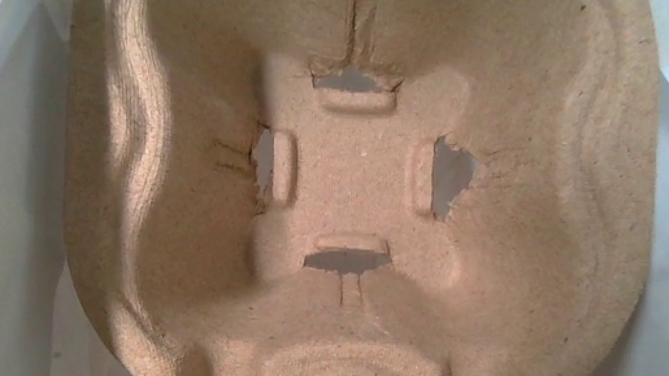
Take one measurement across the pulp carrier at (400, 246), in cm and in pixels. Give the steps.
Actual span ≈ 10.3 cm
Opposite edges: (68, 246), (648, 246)
Apparent span = 648 − 68 = 580 px
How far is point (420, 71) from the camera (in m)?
0.122
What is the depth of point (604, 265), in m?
0.094
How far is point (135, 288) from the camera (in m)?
0.090
